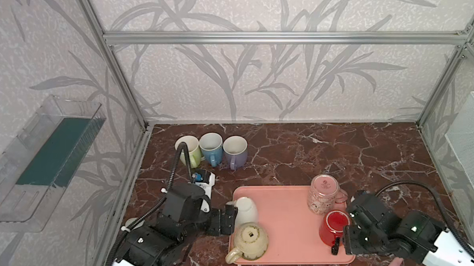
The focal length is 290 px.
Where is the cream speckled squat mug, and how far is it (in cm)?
(251, 241), 81.6 cm
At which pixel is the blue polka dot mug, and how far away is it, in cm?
(210, 143), 107.7 cm
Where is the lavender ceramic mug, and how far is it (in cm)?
(236, 147), 108.5 cm
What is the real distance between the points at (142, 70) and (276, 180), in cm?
64.0
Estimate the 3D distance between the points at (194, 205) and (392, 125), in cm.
98.1
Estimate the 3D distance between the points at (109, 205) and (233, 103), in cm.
59.6
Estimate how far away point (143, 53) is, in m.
1.030
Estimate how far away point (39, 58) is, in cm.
73.2
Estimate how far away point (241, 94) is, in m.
1.183
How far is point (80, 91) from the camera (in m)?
0.891
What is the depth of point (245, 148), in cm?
104.6
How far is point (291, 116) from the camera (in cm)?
126.5
